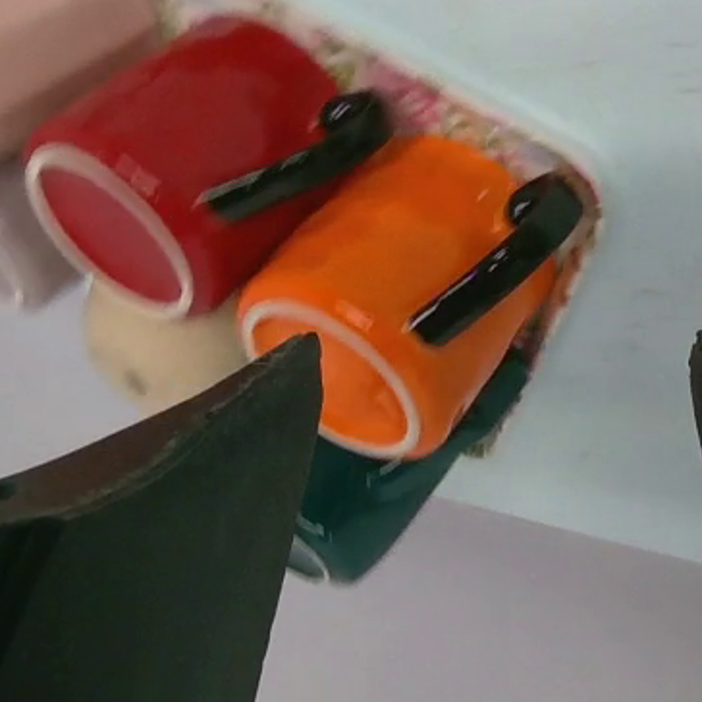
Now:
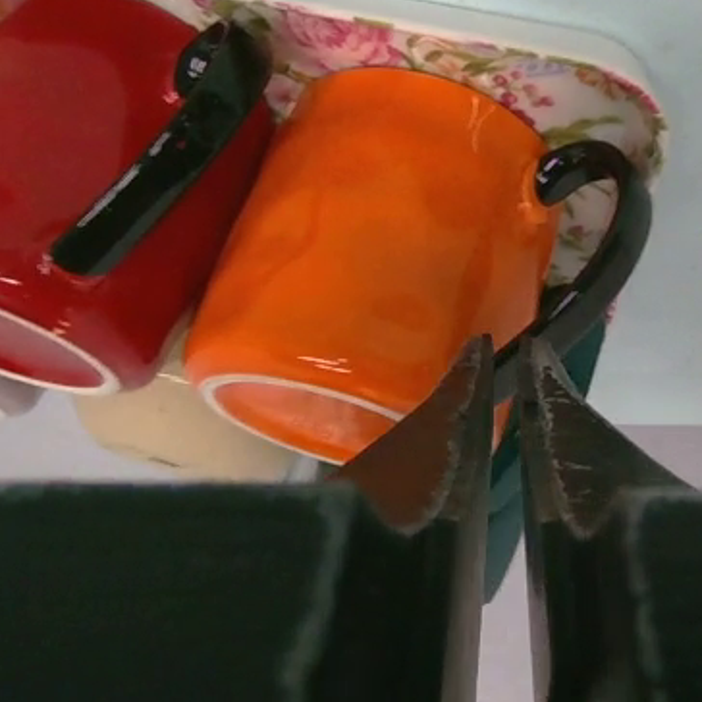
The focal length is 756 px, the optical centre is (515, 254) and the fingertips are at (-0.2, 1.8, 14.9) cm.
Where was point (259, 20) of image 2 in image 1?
[353, 62]
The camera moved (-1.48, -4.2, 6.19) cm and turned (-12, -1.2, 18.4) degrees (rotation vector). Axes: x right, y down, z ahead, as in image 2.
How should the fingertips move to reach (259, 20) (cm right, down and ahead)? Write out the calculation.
In image 1: (353, 62)
Lens distortion: small
Without the rotation = (353, 62) rotated by (12, 1.2, -18.4) degrees = (276, -49)
Disparity in y = -49 − 20 = -69 px
Pixels from centre = -49 − 254 = -303 px
Depth = (focal length × move down − pixels from centre × move ahead) / disparity = (756 × (-4.2) − (-303) × 6.19) / (-69) = (-3175.2 − (-1875.57)) / (-69) = -1299.63 / (-69) = 18.8 cm
Right of the camera = (x − centre x) × depth / focal length = (259 − 515) × 18.8 / 756 = -6.4 cm
Down from the camera = (y − centre y) × depth / focal length = (20 − 254) × 18.8 / 756 = -5.8 cm
Offset = (right, down, depth) − fingertips = (-6.4, -5.8, 18.8) − (-0.2, 1.8, 14.9) = (-6.2, -7.6, 3.9) cm
Between the fingers? no
